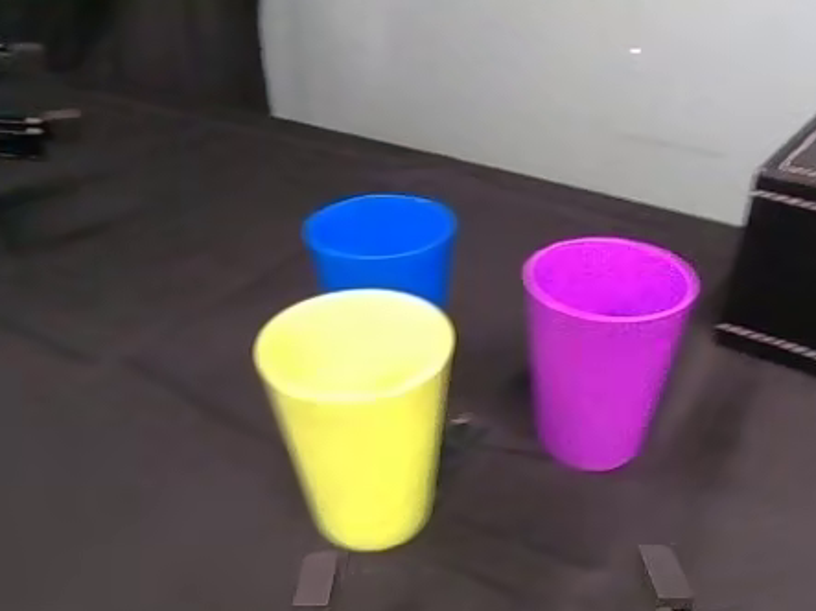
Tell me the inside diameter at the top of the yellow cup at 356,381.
0.058 m
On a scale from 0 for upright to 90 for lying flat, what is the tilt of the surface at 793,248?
1 deg
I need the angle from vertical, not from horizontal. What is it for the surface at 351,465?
9 deg
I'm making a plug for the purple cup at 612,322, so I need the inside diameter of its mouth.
0.060 m
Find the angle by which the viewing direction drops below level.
31 deg
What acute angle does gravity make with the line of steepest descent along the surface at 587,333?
6 deg
